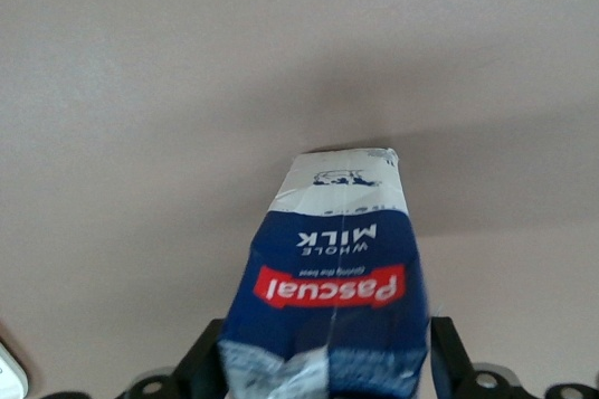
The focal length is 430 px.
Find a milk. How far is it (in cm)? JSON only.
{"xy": [331, 263], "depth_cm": 16.3}
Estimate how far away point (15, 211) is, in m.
0.37
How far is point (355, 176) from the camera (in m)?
0.25
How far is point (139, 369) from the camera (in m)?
0.43
